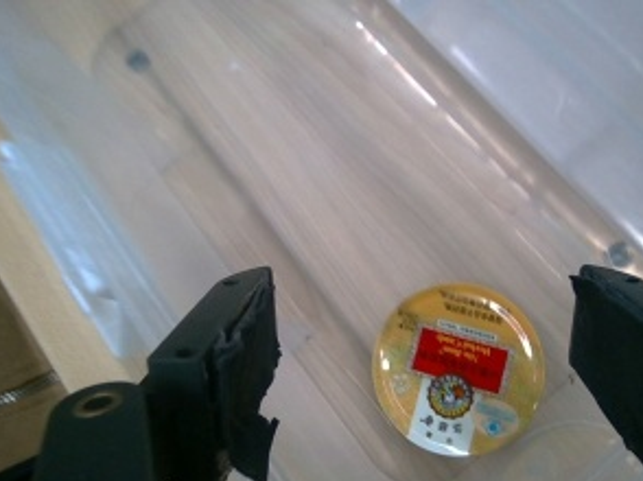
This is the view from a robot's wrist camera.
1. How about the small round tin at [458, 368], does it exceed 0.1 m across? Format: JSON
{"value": false}
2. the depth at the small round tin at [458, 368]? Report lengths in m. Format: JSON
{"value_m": 0.191}
